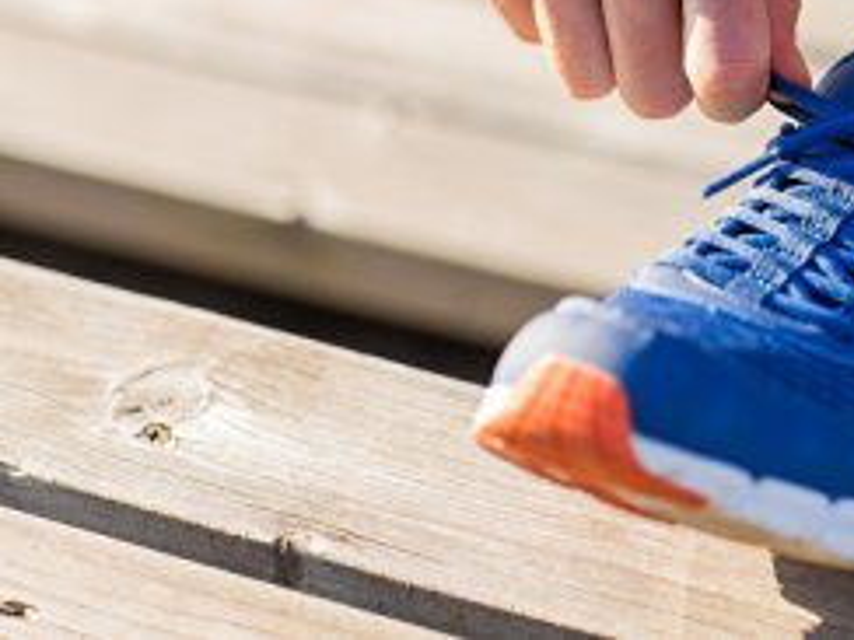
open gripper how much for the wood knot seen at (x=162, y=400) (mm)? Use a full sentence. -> Side to side, the width of the wood knot seen at (x=162, y=400) is about 35 millimetres.
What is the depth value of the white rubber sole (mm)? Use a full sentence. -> Measured from the camera, the white rubber sole is 1021 millimetres away.
